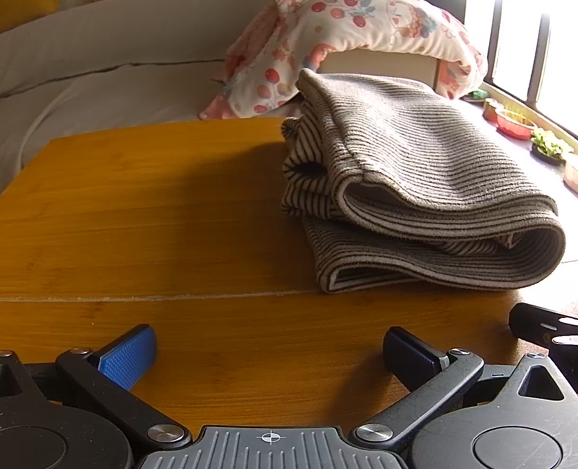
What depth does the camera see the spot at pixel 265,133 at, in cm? 34.9 centimetres
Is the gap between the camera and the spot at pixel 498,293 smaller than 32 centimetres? Yes
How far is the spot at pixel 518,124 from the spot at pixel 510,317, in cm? 256.4 centimetres
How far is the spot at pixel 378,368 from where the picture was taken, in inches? 5.7 inches
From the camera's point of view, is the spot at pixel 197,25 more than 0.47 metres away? Yes
